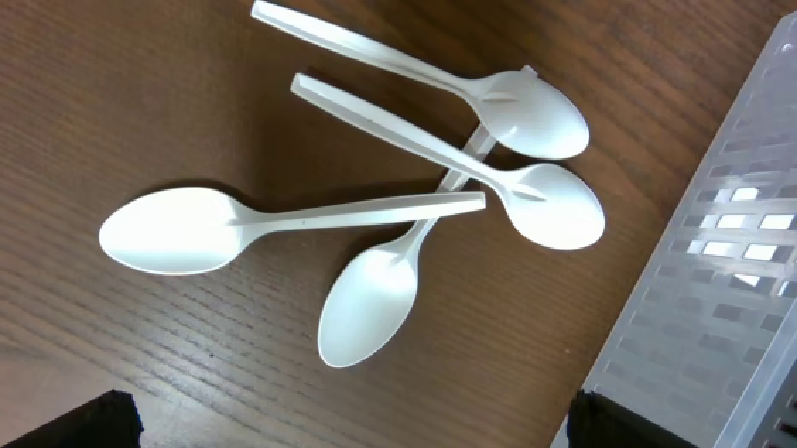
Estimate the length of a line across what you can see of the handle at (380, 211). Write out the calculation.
Physical size ≈ 9.9 cm
Edge pixels: (266, 222), (484, 201)
Size in pixels = √((484 − 266)² + (222 − 201)²) = 219 px
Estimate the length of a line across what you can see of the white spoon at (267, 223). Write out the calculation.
Physical size ≈ 16.9 cm
Edge pixels: (99, 238), (483, 206)
Size in pixels = √((483 − 99)² + (238 − 206)²) = 385 px
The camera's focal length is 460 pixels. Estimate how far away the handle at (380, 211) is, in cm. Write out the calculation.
Depth = focal length × physical size / size in pixels = 460 × 9.9 / 219 = 20.8 cm
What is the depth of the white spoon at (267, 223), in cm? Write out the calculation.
Depth = focal length × physical size / size in pixels = 460 × 16.9 / 385 = 20.2 cm
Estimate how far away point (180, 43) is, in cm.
19.9
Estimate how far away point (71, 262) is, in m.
0.203
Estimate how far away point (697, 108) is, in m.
0.231
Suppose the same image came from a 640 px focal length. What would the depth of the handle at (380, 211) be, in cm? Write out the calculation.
Depth = focal length × physical size / size in pixels = 640 × 9.9 / 219 = 28.9 cm
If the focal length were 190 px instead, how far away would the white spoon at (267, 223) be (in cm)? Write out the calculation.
Depth = focal length × physical size / size in pixels = 190 × 16.9 / 385 = 8.3 cm
